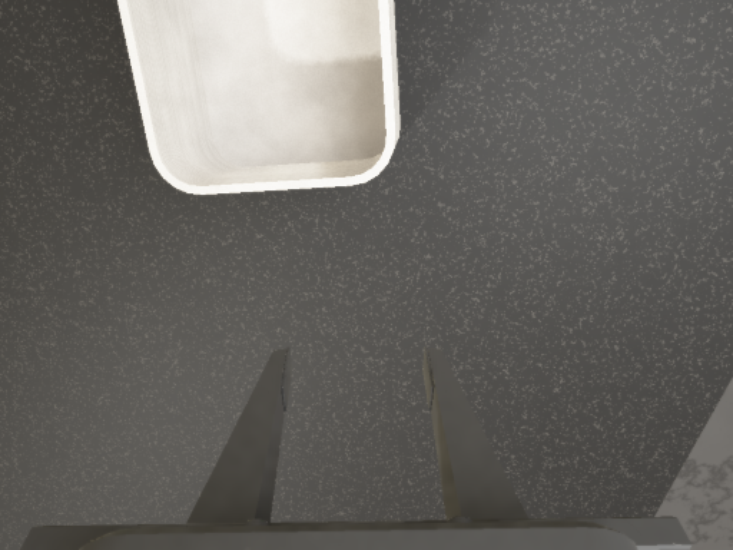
1. distance from camera to the bin at (265,90)? Report lengths in mm.
I'd say 275 mm.
2. distance from camera to the surface at (274,277)? Report lengths in mm.
I'd say 315 mm.
3. distance from camera to the surface at (236,414)? Report lengths in mm.
I'd say 353 mm.
4. distance from camera to the surface at (371,317)? Report lengths in mm.
I'd say 318 mm.
5. distance from camera to the surface at (510,384)? Report lengths in mm.
I'd say 325 mm.
6. distance from camera to the surface at (146,381)? Report lengths in mm.
I'd say 351 mm.
7. Not the pixel distance, the real one: how far is the bin at (265,90) from the surface at (236,414)? Report lengths in mm.
approx 217 mm
8. quick q: the surface at (413,143) farther from cam than the surface at (528,427)? (Y/N)
N.
